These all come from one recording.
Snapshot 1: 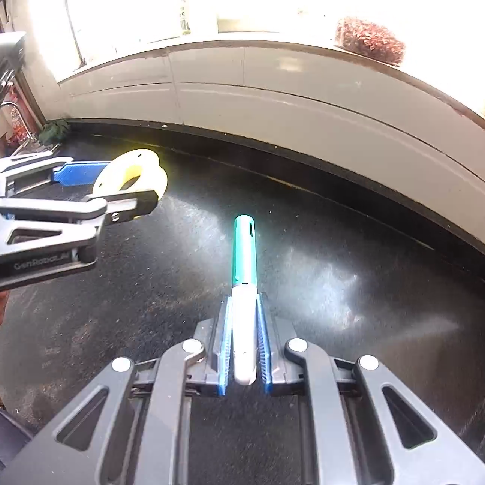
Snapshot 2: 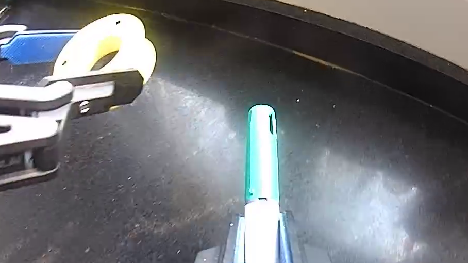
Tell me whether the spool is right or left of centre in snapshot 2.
left
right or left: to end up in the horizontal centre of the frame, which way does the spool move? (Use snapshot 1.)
right
